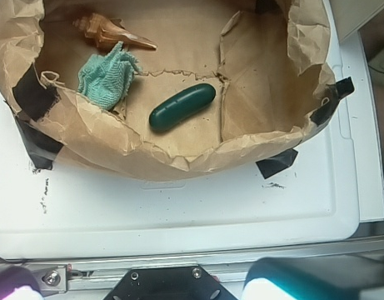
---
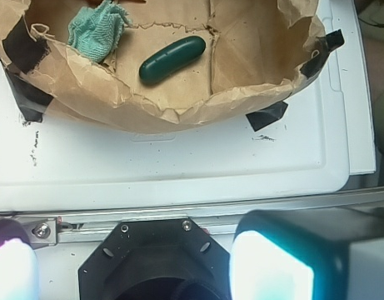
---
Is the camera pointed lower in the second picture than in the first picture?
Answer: yes
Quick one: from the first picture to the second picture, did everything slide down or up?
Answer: up
